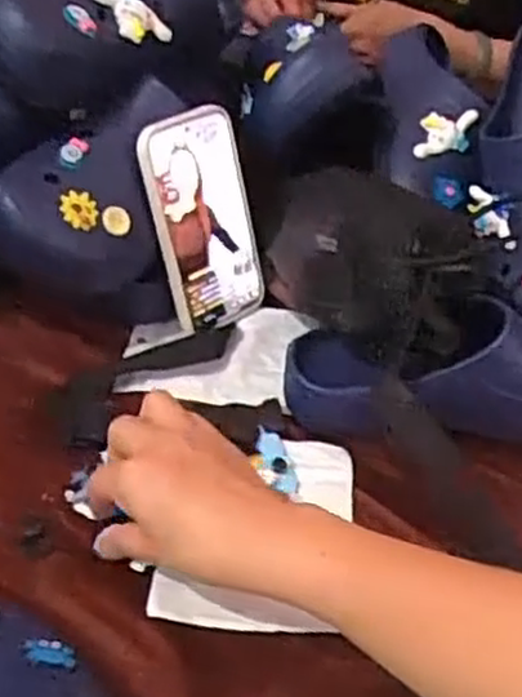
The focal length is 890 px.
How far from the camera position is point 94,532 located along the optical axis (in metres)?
0.558

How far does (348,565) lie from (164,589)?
0.129 m

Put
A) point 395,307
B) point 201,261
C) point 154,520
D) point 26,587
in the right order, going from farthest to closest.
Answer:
point 201,261 → point 395,307 → point 26,587 → point 154,520

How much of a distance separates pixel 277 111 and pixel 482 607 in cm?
41.8

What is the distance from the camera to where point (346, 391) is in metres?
0.613

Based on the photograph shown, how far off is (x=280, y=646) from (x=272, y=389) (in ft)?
0.718

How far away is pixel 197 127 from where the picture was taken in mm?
654

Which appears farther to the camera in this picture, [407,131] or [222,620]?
[407,131]

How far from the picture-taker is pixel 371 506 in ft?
1.945

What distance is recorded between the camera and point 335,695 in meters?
0.494

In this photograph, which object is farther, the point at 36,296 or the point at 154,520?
the point at 36,296

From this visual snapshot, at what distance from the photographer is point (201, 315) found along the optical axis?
27.24 inches

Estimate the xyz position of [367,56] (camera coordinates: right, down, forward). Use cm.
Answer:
(11.7, -31.9, 96.7)

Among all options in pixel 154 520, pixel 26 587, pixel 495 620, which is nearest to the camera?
pixel 495 620

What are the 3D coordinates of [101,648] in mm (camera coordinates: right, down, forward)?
(-89, 166, 504)

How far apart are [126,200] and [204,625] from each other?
0.982ft

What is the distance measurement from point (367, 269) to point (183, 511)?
23.5 centimetres

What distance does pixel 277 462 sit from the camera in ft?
1.963

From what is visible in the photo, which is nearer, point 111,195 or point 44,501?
point 44,501

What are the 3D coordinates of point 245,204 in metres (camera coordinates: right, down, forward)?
(-0.012, -0.114, 0.705)

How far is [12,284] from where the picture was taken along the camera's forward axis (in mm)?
692

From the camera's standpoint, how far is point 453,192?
72.7 centimetres

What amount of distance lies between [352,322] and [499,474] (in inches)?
5.63
